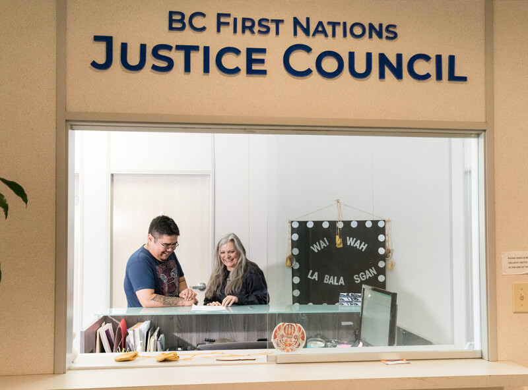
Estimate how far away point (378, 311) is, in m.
2.225
